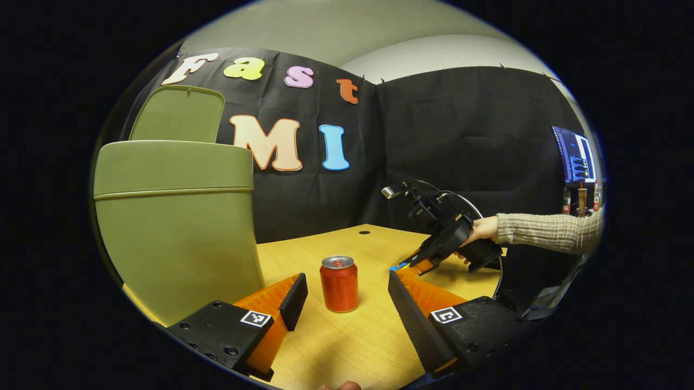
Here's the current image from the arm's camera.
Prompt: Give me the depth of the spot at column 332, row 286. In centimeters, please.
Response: The spot at column 332, row 286 appears at a camera distance of 21.6 cm.

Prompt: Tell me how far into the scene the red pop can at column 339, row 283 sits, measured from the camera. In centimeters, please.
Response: The depth of the red pop can at column 339, row 283 is 21.4 cm.

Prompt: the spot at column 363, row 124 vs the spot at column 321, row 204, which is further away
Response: From the camera's viewpoint, the farther of the spot at column 363, row 124 and the spot at column 321, row 204 is the spot at column 363, row 124.

